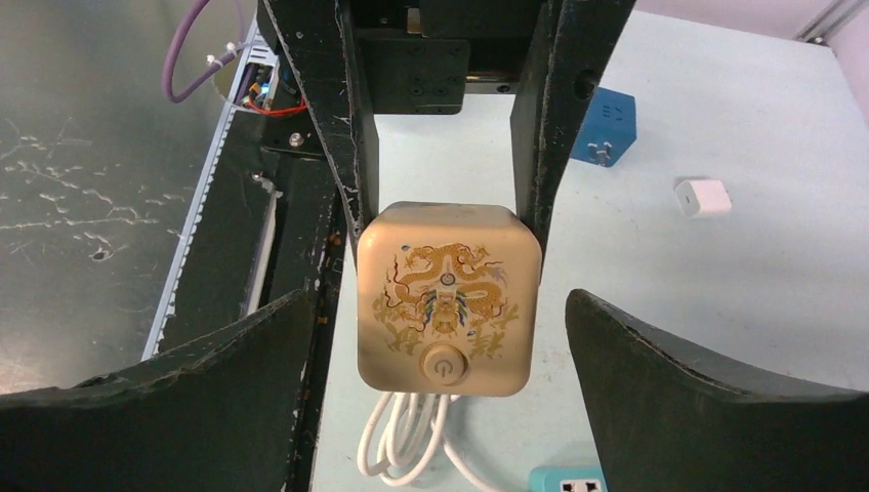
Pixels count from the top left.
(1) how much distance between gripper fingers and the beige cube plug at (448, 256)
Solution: The gap is 2.4 centimeters.
